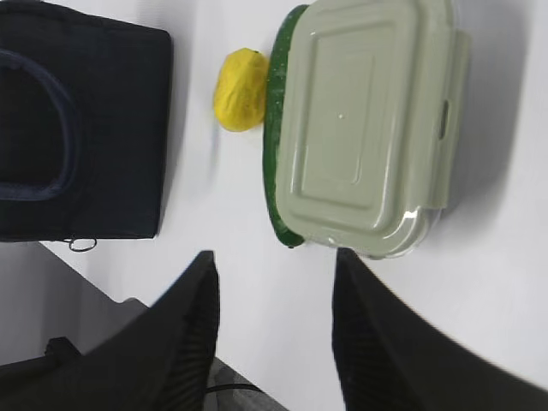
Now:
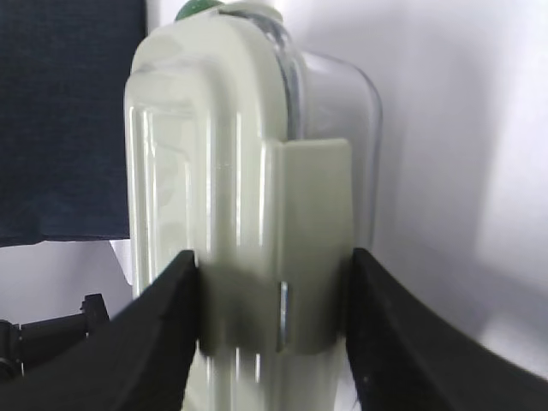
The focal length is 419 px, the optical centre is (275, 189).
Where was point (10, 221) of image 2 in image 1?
[67, 213]
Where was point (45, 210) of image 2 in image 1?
[96, 205]
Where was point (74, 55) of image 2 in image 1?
[135, 81]
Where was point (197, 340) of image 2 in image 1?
on the gripper
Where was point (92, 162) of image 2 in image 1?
[137, 166]
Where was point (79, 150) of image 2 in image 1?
[129, 155]
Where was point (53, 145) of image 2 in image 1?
[112, 148]
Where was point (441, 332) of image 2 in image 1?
on the gripper
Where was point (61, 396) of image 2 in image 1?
on the gripper
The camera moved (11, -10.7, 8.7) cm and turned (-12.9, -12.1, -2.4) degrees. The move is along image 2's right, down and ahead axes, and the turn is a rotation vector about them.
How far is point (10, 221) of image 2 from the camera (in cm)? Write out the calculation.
Same point in image 1: (67, 213)
Lens distortion: small
Corrected for the turn = (67, 213) rotated by (12.9, 12.1, 2.4) degrees = (168, 113)
Disparity in x = 168 − 10 = 158 px
Pixels from centre = 168 − 275 = -107 px
Depth = (focal length × move right − pixels from centre × move ahead) / disparity = (419 × 11 − (-107) × 8.7) / 158 = (4609 − (-930.9)) / 158 = 5539.9 / 158 = 35.1 cm
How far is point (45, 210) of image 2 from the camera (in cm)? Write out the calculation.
Same point in image 1: (96, 205)
Lens distortion: small
Corrected for the turn = (96, 205) rotated by (12.9, 12.1, 2.4) degrees = (193, 106)
Disparity in x = 193 − 45 = 148 px
Pixels from centre = 193 − 275 = -82 px
Depth = (focal length × move right − pixels from centre × move ahead) / disparity = (419 × 11 − (-82) × 8.7) / 148 = (4609 − (-713.4)) / 148 = 5322.4 / 148 = 36.0 cm
